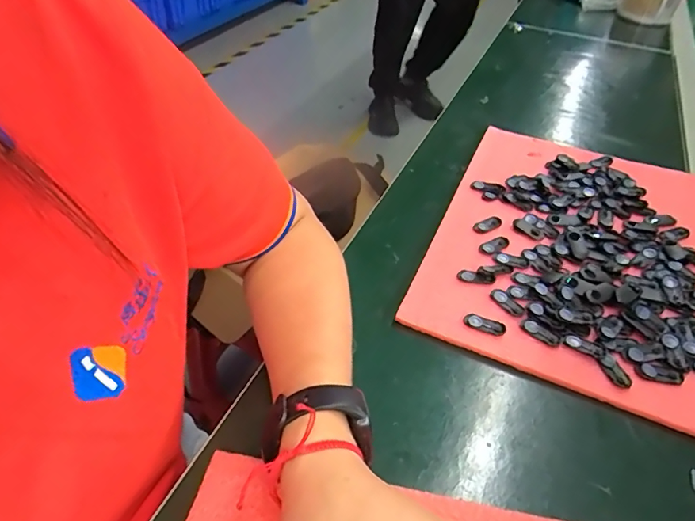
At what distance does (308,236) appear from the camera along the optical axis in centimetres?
35.6

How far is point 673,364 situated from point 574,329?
6.9 centimetres

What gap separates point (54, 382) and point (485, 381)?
265 mm

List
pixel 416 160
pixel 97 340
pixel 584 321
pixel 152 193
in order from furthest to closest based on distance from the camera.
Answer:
pixel 416 160
pixel 584 321
pixel 152 193
pixel 97 340

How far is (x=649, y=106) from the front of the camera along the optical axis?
635 millimetres

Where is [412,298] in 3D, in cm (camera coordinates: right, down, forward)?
(5.2, 3.0, 38.1)

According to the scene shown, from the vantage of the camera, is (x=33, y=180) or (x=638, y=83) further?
(x=638, y=83)

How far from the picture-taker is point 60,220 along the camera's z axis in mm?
185

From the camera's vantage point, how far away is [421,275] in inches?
15.70

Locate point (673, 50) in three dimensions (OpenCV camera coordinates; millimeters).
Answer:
(555, -359, 801)

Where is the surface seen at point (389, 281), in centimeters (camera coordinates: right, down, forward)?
(3.6, 1.8, 40.9)

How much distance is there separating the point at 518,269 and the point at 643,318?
0.100 m

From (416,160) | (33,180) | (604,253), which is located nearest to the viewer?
(33,180)

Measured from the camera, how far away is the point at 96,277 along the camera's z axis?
0.204 m

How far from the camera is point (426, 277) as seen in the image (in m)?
0.399

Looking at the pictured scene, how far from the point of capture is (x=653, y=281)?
0.402m

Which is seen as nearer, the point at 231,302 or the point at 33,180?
the point at 33,180

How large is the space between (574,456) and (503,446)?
0.044 m

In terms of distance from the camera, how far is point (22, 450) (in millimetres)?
186

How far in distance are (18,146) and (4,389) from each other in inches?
3.53

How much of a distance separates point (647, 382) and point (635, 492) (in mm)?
80

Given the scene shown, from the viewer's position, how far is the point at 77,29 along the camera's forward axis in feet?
0.654

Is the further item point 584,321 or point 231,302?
point 231,302
